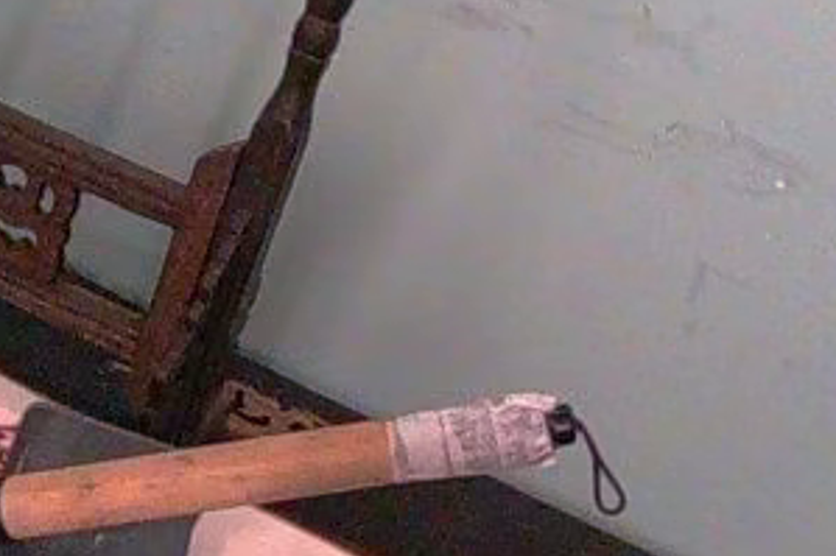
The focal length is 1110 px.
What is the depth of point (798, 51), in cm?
36.8
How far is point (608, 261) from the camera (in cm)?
41.1
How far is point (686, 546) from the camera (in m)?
0.45
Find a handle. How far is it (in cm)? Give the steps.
Pixel: (504, 431)
Endpoints: (1, 513), (550, 426)
Size in pixels = √((550 − 1)² + (513 − 426)²) = 556 px
Real size ≈ 11.1 cm
Depth = focal length × real size / size in pixels = 1110 × 11.1 / 556 = 22.2 cm
